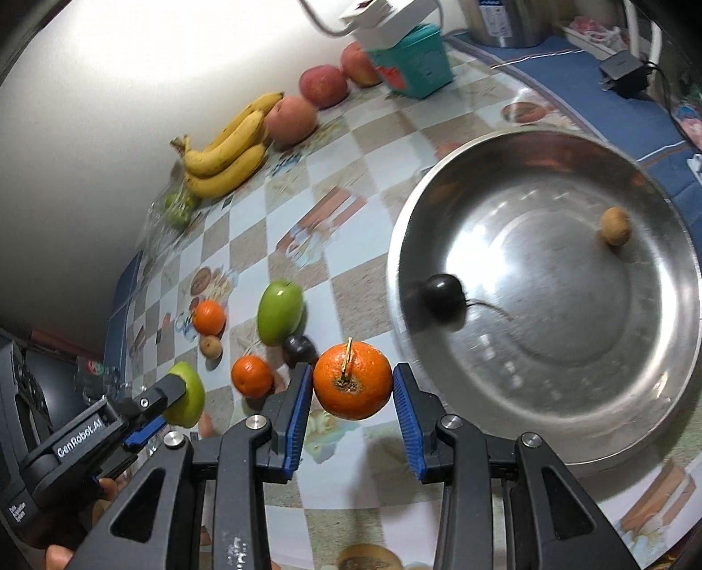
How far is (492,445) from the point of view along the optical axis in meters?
0.065

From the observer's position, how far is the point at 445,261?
0.614 ft

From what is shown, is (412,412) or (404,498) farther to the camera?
(404,498)

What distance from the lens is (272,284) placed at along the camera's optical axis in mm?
219

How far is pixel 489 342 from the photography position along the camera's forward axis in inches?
6.14

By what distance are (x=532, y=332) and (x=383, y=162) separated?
0.203 m

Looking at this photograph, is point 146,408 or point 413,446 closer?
point 413,446

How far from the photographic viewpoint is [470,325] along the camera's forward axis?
16.6 centimetres

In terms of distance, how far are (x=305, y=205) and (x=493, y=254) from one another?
7.69 inches

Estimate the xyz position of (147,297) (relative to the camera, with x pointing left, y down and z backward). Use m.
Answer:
(0.394, 0.018, -0.428)

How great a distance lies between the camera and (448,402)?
12.8 cm

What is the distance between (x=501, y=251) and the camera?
17.3 centimetres

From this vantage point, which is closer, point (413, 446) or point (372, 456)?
point (413, 446)

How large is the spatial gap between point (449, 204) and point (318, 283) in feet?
0.416

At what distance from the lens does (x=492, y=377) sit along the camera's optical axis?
0.480 feet

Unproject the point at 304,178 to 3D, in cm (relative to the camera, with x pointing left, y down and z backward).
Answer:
(5.4, -12.6, -30.4)

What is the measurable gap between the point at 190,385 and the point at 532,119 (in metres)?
0.380

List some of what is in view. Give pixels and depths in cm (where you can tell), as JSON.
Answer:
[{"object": "dark plum", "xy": [442, 298], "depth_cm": 16.5}, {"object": "steel bowl", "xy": [440, 180], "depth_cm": 18.4}, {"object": "kiwi", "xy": [615, 225]}, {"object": "orange", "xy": [353, 380], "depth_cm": 10.8}]
